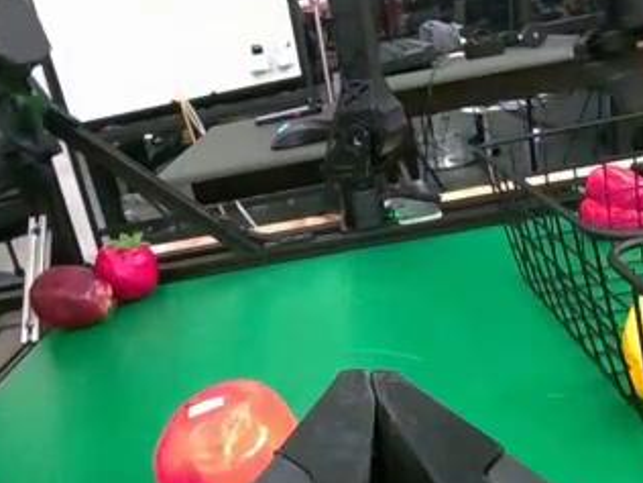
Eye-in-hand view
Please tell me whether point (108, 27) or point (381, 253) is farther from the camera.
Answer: Point (108, 27).
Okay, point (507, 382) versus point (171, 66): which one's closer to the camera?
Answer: Point (507, 382).
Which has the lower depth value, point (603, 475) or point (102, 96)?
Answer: Point (603, 475).
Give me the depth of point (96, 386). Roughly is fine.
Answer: About 55cm.
